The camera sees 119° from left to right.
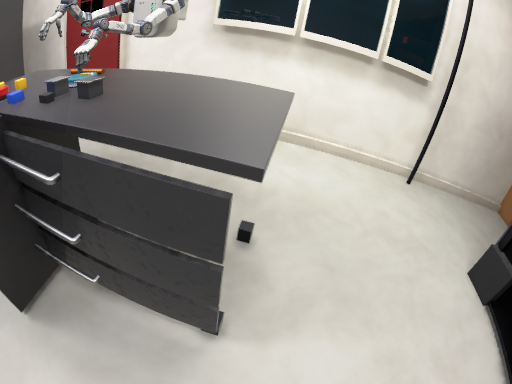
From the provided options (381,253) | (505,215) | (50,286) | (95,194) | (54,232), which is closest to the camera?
(95,194)

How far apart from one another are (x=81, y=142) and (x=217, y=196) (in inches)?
96.16

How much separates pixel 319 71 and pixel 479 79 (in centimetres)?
196.3

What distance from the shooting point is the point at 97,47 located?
8.037ft

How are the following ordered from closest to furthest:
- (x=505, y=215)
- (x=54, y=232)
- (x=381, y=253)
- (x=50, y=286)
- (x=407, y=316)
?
1. (x=54, y=232)
2. (x=50, y=286)
3. (x=407, y=316)
4. (x=381, y=253)
5. (x=505, y=215)

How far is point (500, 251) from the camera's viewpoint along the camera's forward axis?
1175 mm

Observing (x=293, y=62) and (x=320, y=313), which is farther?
(x=293, y=62)

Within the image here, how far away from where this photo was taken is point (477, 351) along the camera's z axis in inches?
33.99

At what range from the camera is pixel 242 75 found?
2.491 metres

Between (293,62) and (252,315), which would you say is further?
(293,62)

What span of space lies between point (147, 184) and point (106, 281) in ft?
2.096

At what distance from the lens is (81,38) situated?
94.11 inches

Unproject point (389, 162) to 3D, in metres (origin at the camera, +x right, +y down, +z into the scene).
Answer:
(1.568, -0.346, 2.598)

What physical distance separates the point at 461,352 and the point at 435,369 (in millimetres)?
277

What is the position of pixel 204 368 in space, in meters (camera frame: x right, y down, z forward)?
(-0.210, 0.718, 0.812)

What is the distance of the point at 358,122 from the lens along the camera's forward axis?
2.494m

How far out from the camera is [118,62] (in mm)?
2562

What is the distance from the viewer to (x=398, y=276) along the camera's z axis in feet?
4.480

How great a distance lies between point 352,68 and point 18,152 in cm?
268.8

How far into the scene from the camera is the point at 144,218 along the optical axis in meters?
0.540

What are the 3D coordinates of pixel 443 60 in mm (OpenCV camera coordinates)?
(2010, -1409, 1840)

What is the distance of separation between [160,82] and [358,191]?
1.899 meters

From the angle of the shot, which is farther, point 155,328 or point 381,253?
point 381,253
